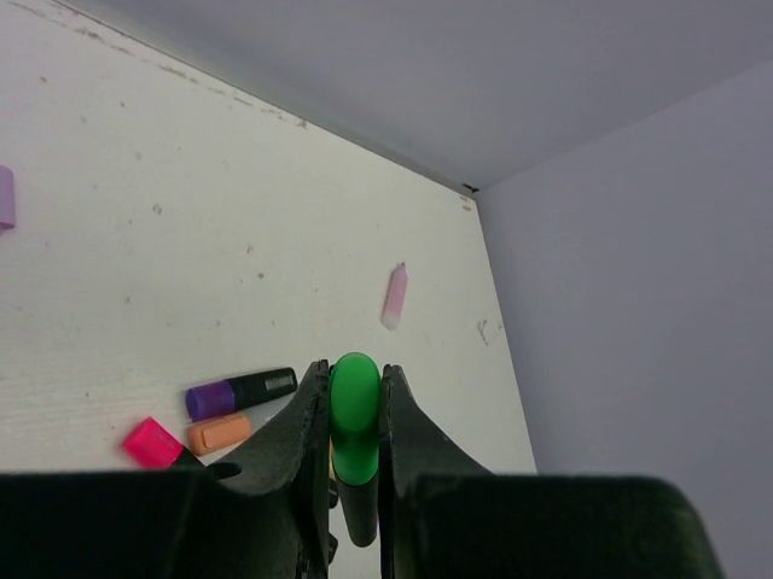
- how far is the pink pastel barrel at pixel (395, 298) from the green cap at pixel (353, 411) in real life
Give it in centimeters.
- 47.9 cm
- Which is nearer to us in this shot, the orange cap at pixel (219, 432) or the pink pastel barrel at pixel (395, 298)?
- the orange cap
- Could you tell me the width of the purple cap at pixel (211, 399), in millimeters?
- 24 mm
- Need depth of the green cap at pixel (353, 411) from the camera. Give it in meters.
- 0.124 m
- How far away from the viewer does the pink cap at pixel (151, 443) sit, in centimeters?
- 31.5 cm
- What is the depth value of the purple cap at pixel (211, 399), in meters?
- 0.358 m
